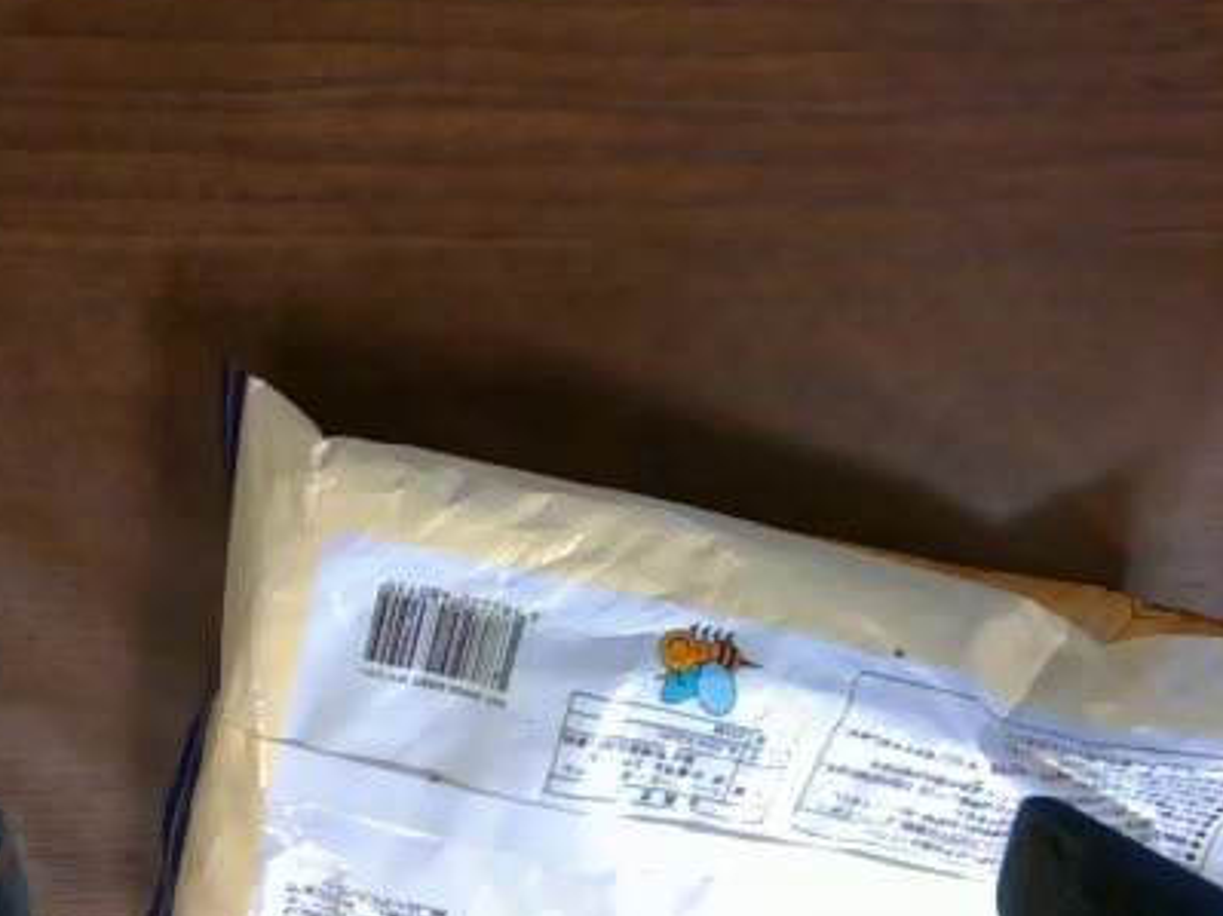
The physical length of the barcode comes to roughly 0.024 m.
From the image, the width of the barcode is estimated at 0.014 m.
